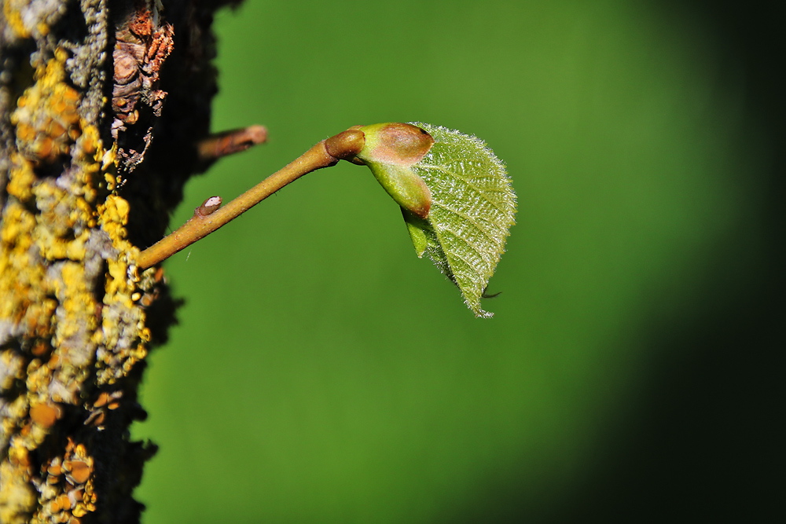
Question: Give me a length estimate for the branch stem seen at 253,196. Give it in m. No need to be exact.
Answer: About 0.02 metres.

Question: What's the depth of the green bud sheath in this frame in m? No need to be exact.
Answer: The green bud sheath sits about 0.07 metres away.

